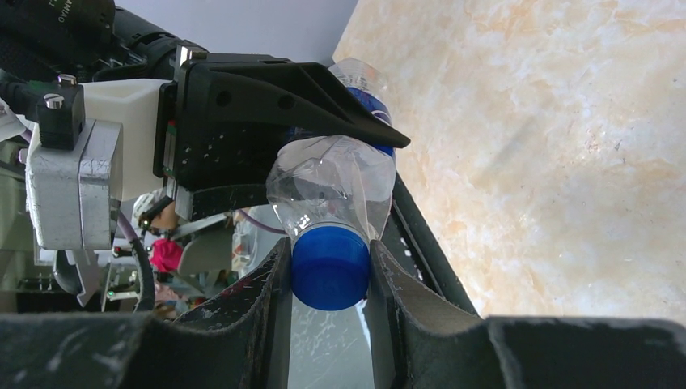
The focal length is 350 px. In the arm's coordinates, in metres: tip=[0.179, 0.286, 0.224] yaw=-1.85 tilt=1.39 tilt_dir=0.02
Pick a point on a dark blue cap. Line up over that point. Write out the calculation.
Dark blue cap: at (330, 271)
Going straight down, the gripper lands at: (333, 245)
Offset right in the picture ≈ 0.014 m
Offset up in the picture ≈ -0.014 m
Picture right, in the arm's axes = (cos(yaw), sin(yaw)) = (cos(-1.85), sin(-1.85)) = (-0.276, -0.961)
Picture up, in the arm's axes = (-sin(yaw), cos(yaw)) = (0.961, -0.276)
Move = offset right * picture right + offset up * picture up = 0.014 * (-0.276, -0.961) + (-0.014) * (0.961, -0.276) = (-0.017, -0.010) m
Goal = tip + move = (0.179, 0.286) + (-0.017, -0.010) = (0.162, 0.276) m
Length of the move = sqrt((-0.017)^2 + (-0.010)^2) = 0.01972 m
Already lined up (within 0.02 m)? 0.01972 < 0.02, so yes
